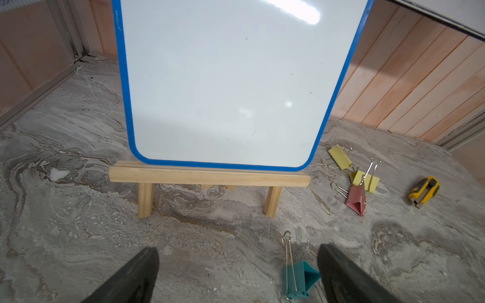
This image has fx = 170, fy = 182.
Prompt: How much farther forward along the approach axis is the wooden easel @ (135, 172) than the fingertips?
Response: 7.9 centimetres more.

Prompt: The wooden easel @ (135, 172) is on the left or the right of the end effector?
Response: Should be left.

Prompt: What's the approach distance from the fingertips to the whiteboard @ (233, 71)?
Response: Around 10.5 centimetres forward.

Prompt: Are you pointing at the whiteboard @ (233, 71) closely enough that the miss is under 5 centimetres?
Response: no

